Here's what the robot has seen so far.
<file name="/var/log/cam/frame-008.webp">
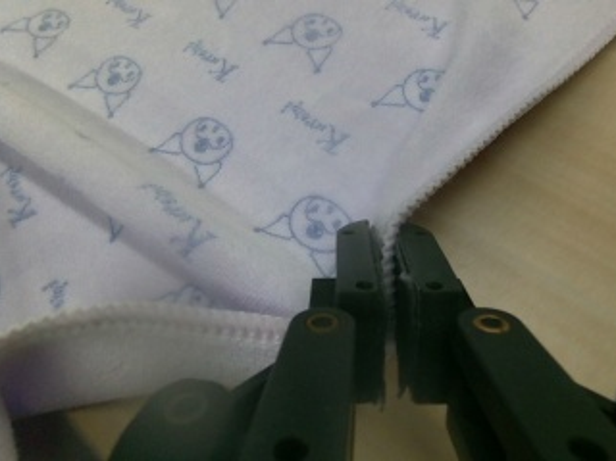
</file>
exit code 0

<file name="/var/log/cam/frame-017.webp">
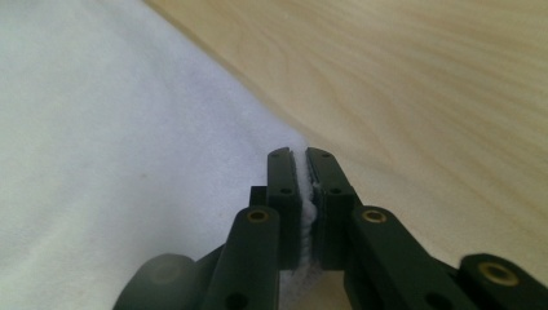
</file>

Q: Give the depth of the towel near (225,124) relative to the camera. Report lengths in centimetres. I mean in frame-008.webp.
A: 17 cm
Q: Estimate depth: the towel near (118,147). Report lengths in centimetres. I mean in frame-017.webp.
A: 15 cm
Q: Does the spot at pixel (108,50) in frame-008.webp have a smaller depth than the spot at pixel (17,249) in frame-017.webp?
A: no
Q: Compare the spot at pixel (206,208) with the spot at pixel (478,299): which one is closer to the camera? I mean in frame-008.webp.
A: the spot at pixel (478,299)
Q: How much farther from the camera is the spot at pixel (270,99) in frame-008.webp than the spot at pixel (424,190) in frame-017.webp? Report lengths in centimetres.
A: 5 cm
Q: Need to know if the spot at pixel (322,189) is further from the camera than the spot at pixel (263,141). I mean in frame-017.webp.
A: no
